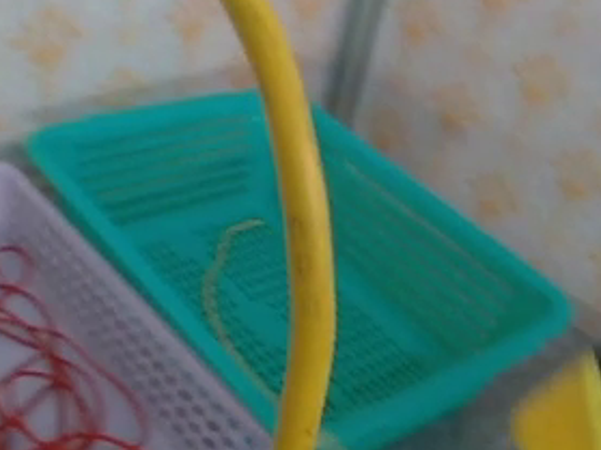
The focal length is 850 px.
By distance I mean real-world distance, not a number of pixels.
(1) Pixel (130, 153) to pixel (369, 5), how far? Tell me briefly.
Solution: Somewhere around 309 millimeters.
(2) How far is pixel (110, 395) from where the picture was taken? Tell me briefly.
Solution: Roughly 563 millimeters.
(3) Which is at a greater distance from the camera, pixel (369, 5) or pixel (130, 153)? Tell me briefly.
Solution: My answer is pixel (369, 5).
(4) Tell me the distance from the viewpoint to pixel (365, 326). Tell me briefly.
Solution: 686 millimeters from the camera.
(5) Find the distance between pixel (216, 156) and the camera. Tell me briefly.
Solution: 756 millimeters from the camera.
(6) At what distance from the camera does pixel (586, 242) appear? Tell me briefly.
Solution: 787 millimeters.
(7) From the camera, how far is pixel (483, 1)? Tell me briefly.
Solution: Somewhere near 793 millimeters.
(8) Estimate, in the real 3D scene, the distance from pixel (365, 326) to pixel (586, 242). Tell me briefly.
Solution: approx 243 millimeters
